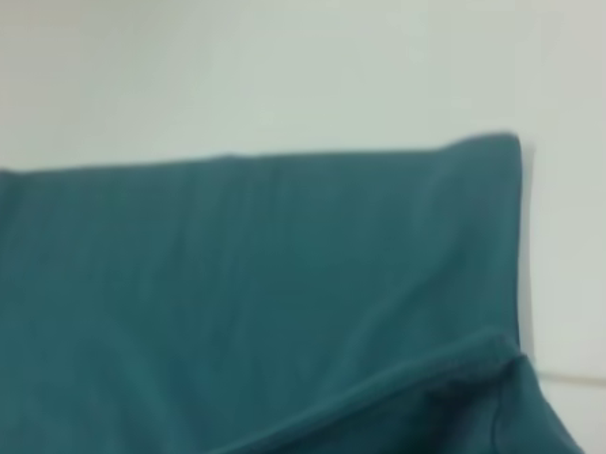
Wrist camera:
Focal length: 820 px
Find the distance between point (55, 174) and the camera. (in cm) 57.8 cm.
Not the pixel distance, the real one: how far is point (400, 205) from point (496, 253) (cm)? 6.6 cm.
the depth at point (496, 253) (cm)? 45.1 cm.
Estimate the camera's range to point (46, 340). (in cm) 46.6 cm.
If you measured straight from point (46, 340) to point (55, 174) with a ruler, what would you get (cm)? 15.5 cm.
